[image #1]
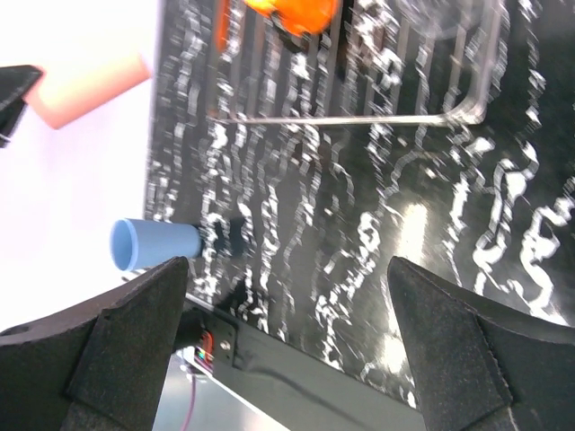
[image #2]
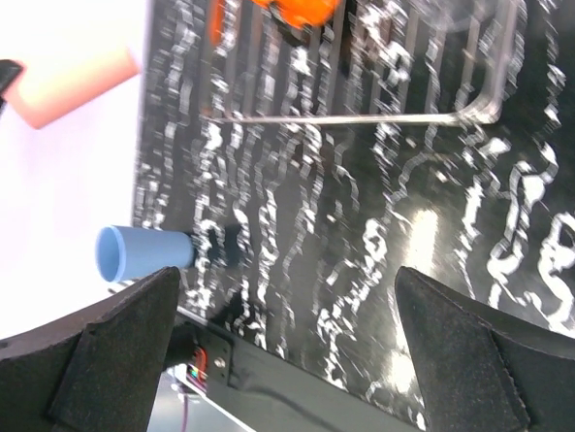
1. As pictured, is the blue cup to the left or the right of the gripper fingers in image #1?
left
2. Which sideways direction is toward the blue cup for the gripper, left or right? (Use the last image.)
left
